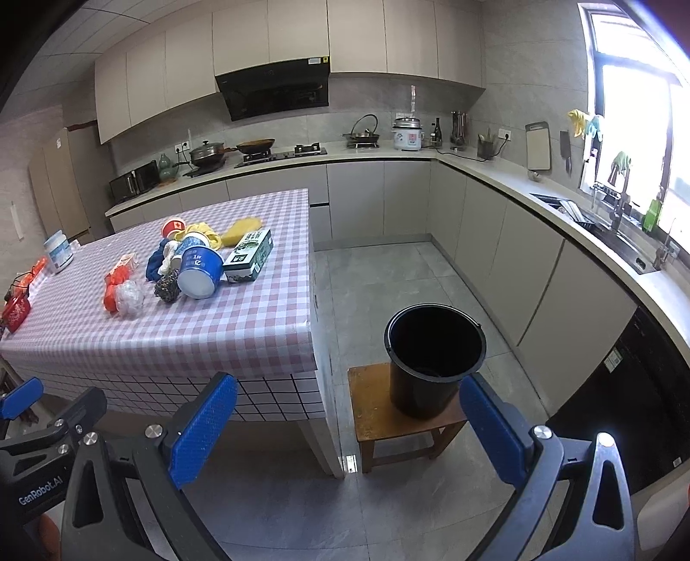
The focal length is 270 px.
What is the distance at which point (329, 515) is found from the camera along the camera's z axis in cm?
74.9

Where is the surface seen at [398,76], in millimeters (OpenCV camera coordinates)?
(437, -1861, 1619)

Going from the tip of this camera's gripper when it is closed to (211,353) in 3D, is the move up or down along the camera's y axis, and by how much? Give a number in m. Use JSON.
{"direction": "down", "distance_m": 0.043}

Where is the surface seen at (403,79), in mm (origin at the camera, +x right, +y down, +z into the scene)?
(519, -1991, 1774)

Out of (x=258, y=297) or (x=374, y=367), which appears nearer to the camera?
(x=258, y=297)

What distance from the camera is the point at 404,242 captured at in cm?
230.3

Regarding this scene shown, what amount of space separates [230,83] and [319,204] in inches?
51.45

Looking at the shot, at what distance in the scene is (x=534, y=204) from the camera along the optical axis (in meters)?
0.92

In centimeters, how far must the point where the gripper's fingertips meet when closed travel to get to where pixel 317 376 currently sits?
29.3

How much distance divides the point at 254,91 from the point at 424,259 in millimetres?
2041

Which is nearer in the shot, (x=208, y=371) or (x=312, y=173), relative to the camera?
(x=208, y=371)

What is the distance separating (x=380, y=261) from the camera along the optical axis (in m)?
2.08

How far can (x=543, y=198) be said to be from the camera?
1008 mm

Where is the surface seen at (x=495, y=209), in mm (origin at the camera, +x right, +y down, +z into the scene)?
(826, -481, 1242)

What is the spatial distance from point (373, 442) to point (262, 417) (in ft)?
1.21

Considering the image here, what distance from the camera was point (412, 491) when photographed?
80.6cm

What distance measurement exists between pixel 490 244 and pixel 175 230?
1526 mm

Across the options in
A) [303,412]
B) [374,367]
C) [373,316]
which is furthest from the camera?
[373,316]

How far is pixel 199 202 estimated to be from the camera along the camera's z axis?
5.832 feet

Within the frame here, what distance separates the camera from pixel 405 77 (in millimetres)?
1694

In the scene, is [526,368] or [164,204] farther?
[164,204]

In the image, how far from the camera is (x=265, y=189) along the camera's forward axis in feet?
5.98

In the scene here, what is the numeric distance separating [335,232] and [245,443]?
1717 millimetres

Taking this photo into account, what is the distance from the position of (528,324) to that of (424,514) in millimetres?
1014

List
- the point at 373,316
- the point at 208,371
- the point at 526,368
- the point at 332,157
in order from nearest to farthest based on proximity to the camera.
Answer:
the point at 208,371, the point at 526,368, the point at 373,316, the point at 332,157

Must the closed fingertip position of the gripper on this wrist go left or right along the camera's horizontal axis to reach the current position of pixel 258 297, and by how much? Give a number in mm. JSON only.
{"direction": "left", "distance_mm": 139}

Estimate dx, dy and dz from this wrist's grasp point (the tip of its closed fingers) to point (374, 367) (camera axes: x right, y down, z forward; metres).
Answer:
(0.085, 0.188, 0.683)
